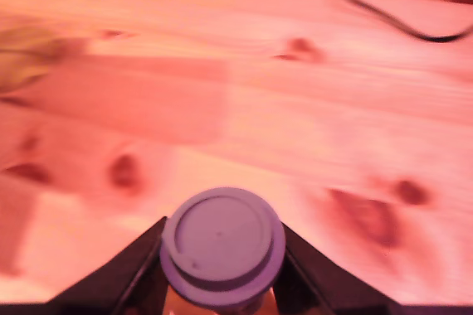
Side to side, the width of the capsule at (223, 246) is about 3.4 centimeters.
The image puts the capsule at (223, 246) at a depth of 10.0 centimeters.
